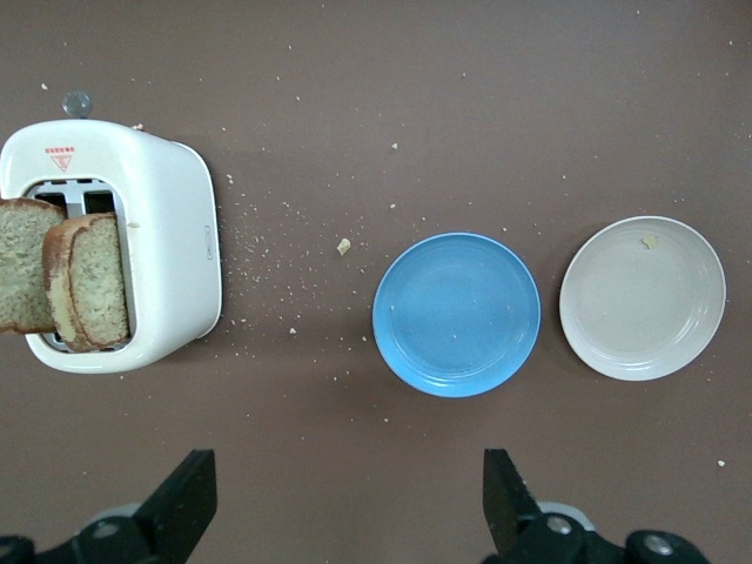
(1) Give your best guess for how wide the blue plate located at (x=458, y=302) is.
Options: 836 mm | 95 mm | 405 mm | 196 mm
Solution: 196 mm
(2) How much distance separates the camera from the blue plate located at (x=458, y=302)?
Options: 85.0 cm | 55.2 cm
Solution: 55.2 cm
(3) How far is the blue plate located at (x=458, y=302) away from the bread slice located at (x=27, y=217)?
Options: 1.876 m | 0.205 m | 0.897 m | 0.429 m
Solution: 0.429 m
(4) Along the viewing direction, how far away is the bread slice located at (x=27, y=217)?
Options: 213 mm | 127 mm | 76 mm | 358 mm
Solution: 358 mm
